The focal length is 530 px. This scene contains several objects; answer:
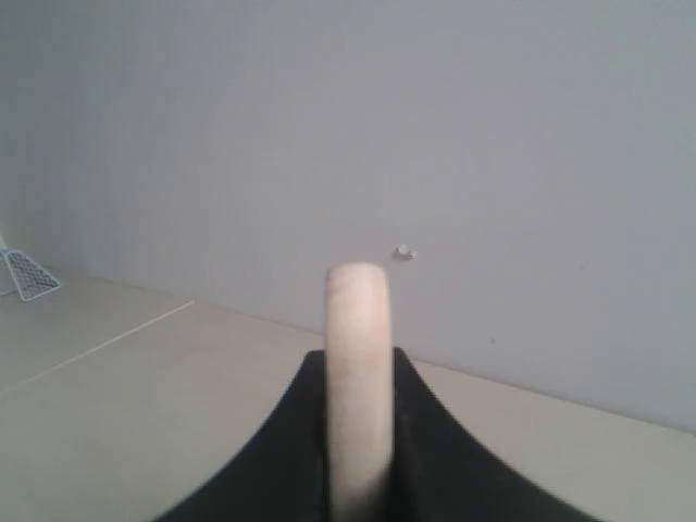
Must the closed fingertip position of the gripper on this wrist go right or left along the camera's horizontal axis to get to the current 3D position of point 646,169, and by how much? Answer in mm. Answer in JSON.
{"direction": "right", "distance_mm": 193}

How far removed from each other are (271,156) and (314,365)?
549mm

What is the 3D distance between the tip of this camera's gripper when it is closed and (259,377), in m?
0.532

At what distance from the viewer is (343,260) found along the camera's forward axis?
615mm

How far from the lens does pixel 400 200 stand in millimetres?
519

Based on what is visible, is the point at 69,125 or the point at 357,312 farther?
the point at 69,125

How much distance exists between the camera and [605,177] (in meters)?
0.371

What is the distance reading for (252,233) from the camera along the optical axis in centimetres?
73.6

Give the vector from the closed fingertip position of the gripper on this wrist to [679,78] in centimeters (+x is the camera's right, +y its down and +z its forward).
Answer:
(19.4, -12.9, 19.8)

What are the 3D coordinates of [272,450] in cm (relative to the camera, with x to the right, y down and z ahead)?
(-1.1, 3.2, 8.3)

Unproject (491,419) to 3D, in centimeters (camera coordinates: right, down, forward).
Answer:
(12.4, 15.3, 45.9)

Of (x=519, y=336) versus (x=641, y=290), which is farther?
(x=519, y=336)

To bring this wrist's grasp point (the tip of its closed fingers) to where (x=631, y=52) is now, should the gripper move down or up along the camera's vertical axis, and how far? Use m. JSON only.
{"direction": "up", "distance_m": 0.149}

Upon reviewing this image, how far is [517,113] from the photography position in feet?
1.315

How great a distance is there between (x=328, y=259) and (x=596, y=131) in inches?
13.46

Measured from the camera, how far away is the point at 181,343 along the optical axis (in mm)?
783

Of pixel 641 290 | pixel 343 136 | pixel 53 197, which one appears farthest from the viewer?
pixel 53 197

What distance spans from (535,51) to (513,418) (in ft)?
0.956

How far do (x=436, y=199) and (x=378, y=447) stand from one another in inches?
16.31

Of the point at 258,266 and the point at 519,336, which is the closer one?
the point at 519,336

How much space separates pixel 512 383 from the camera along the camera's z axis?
49.7 cm

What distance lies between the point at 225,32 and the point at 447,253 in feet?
1.209

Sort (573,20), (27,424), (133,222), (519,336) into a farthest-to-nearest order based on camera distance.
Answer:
(133,222) → (27,424) → (519,336) → (573,20)

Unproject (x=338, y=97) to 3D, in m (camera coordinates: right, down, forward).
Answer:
(-0.007, -0.141, 0.531)

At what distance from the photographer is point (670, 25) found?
12.27 inches

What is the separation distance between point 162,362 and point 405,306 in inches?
14.50

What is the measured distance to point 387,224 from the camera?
544mm
